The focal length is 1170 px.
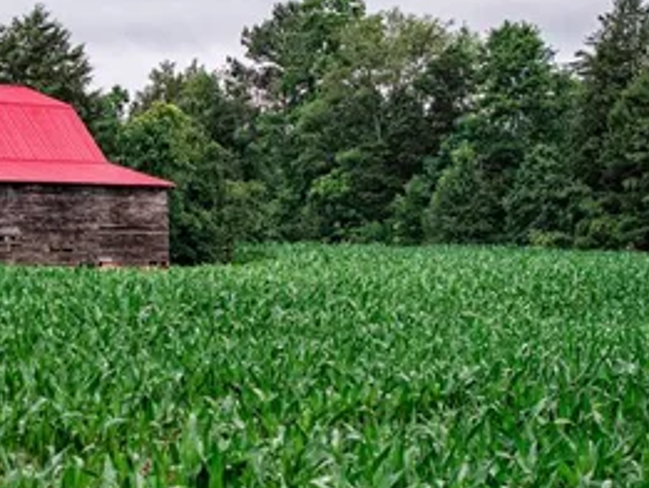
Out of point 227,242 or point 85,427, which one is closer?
point 85,427

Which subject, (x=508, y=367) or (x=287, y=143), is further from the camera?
(x=287, y=143)

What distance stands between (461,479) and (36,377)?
14.7 feet

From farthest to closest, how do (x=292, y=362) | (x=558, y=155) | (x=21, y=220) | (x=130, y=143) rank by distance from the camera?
(x=558, y=155), (x=130, y=143), (x=21, y=220), (x=292, y=362)

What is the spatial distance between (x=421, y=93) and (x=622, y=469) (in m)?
59.9

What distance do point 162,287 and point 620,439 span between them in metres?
11.5

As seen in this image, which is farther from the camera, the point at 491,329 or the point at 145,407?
the point at 491,329

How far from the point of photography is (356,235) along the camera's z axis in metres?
65.5

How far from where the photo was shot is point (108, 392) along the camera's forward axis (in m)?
9.72

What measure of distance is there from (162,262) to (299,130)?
36343mm

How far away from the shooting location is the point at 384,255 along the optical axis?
44.3 metres

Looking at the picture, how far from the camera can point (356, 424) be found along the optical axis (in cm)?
957

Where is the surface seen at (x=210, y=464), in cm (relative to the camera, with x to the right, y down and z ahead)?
(-64, 123, 662)

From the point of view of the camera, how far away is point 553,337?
15342mm

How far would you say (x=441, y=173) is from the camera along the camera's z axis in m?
61.8

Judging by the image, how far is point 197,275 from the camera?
77.7 ft

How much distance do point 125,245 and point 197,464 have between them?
84.9ft

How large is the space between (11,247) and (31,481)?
942 inches

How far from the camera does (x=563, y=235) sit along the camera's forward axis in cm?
5486

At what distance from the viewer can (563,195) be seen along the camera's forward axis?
180ft

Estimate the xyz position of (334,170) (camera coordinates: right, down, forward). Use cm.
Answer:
(53, -412, 6613)

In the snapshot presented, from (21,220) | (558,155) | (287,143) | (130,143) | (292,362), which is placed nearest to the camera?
(292,362)

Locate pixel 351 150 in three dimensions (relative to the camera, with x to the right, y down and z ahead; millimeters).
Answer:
(1468, -5124, 64790)
